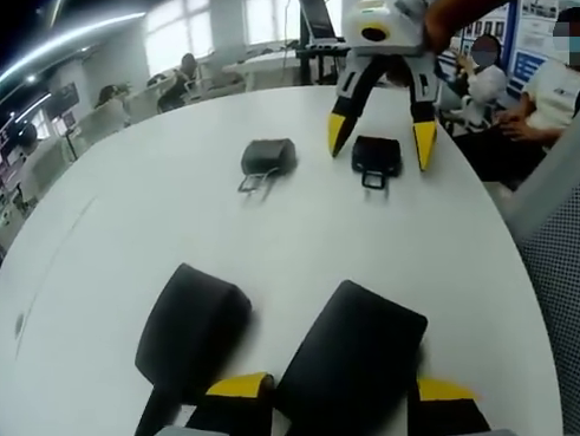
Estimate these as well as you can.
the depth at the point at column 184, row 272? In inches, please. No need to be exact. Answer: 6 inches.
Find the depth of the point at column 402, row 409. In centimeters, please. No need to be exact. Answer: 9 centimeters.
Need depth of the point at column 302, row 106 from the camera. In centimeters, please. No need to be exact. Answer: 45 centimeters.
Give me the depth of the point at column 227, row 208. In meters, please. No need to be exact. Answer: 0.23 meters.
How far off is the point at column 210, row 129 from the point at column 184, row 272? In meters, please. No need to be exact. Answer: 0.36 meters.
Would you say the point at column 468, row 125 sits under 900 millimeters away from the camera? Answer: Nope.
